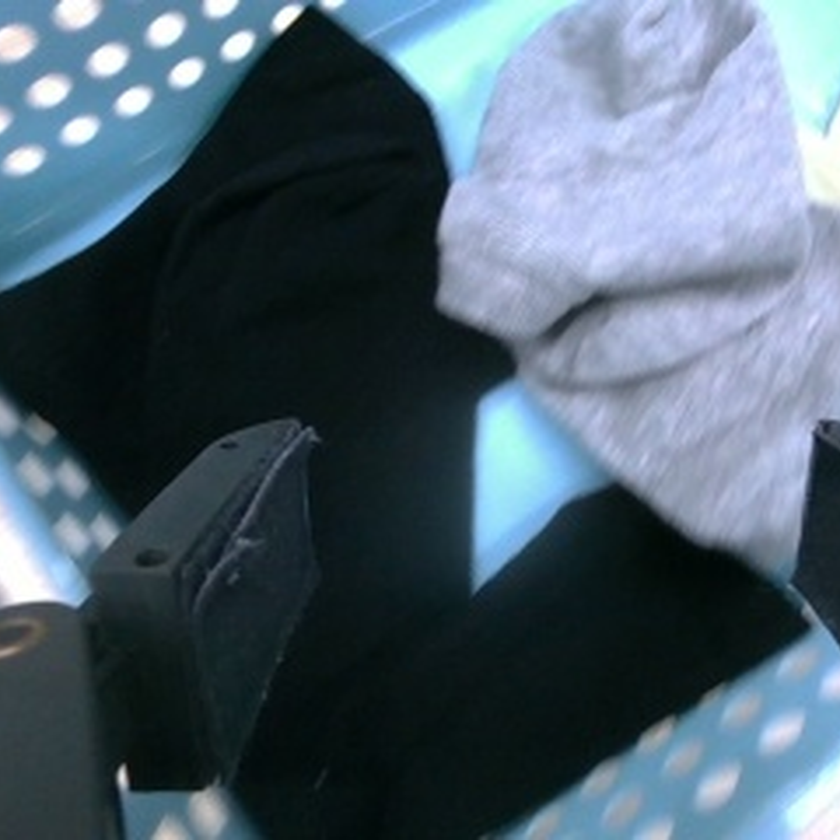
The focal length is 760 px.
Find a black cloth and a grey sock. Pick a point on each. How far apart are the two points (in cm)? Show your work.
Black cloth: pixel (239, 316), depth ≈ 18.7 cm
Grey sock: pixel (715, 313), depth ≈ 17.7 cm
Gap in the image plane ≈ 11.4 cm
Depth gap = 18.7 - 17.7 = 1.0 cm
Total distance = √(gap in the image plane² + depth gap²) = √(11.4² + 1.0²) = 11.4 cm
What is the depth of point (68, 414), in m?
0.17
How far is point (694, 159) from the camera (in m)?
0.17
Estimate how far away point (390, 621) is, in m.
0.19
